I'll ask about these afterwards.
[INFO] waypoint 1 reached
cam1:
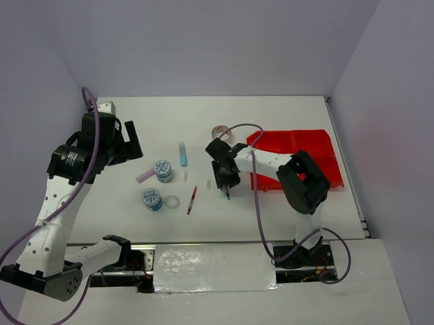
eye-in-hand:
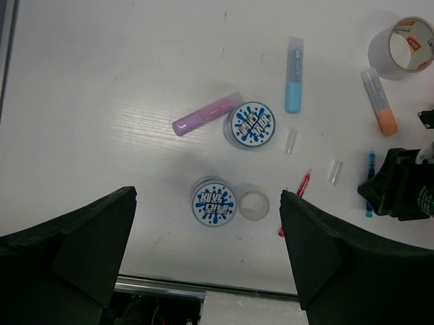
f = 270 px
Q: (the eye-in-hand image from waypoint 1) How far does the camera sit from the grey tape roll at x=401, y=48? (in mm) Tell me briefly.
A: About 452 mm.
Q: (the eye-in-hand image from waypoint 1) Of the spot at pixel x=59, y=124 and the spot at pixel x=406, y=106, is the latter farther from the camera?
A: yes
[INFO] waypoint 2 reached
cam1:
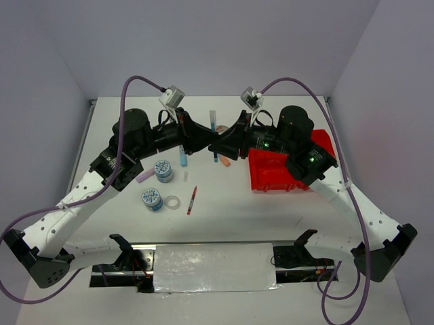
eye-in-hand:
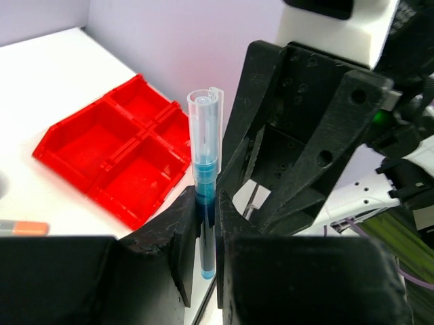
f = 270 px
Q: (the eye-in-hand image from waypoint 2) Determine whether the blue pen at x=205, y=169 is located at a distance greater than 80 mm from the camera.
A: yes
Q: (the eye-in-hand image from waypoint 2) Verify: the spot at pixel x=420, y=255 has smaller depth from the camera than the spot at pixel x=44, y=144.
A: no
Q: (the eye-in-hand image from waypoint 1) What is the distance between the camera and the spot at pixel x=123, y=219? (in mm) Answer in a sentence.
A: Its depth is about 131 mm.
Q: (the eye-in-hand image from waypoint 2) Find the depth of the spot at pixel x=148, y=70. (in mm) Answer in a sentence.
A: I'd say 813 mm.
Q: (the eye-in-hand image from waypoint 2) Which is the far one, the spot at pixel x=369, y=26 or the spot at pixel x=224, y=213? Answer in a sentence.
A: I think the spot at pixel x=369, y=26.
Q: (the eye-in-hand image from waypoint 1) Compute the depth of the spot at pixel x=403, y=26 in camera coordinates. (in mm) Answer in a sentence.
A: The spot at pixel x=403, y=26 sits about 425 mm away.
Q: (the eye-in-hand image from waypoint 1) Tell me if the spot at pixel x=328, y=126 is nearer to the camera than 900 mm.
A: yes
